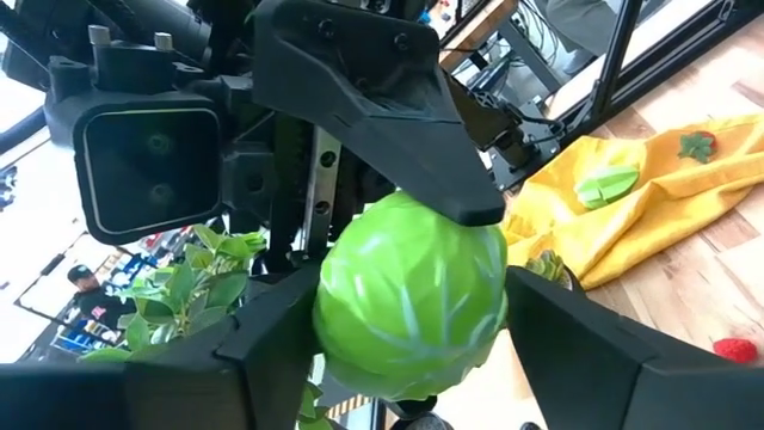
Q: the green toy cabbage at 410,311 broader than 2 centimetres
A: yes
Q: Find the depth of the small spiky potted plant at 547,266. Report lengths in centimetres.
A: 45.2 centimetres
Q: how far is it the green toy cabbage at 410,311 to the small spiky potted plant at 547,266
Report lengths in centimetres.
A: 41.8 centimetres
Q: Distance of the green toy cabbage at 410,311 from the lens? Report lengths in centimetres.
A: 7.9 centimetres
